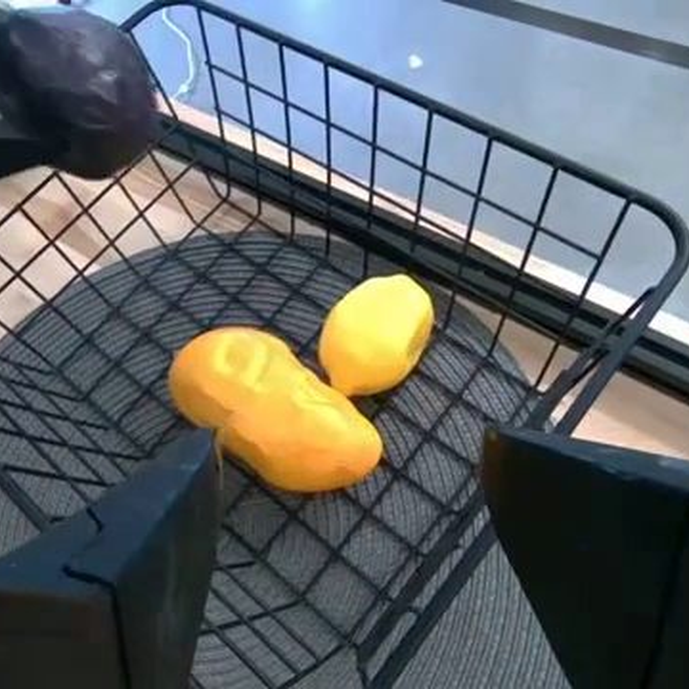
The orange mango stays where it is. Does the small yellow lemon need to be moved left or right to reach it?
=> left
Is the small yellow lemon too wide to fit between the fingers when they open to 90 millimetres?
=> No.
